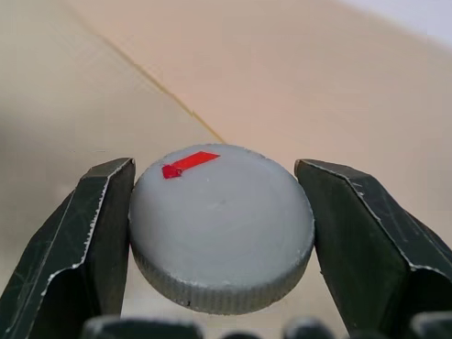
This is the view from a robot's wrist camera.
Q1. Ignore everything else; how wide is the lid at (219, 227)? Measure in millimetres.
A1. Approximately 43mm

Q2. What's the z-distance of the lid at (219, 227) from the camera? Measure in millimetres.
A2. Approximately 81mm

